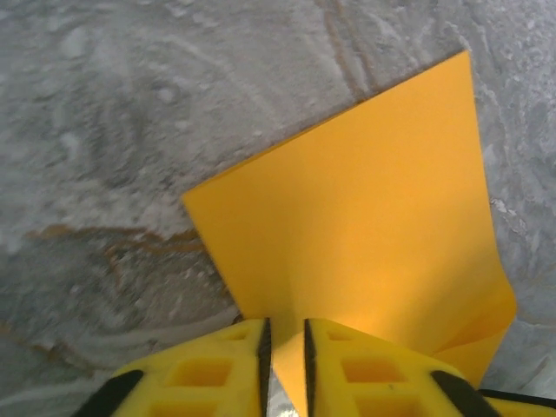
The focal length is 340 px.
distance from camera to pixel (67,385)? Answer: 7.5 centimeters
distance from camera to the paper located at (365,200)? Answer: 9.8 centimeters
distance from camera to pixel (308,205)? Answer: 9.1 centimeters
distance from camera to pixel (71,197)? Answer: 6.8 centimeters
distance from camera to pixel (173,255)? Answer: 7.9 centimeters
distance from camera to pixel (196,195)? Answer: 7.8 centimeters
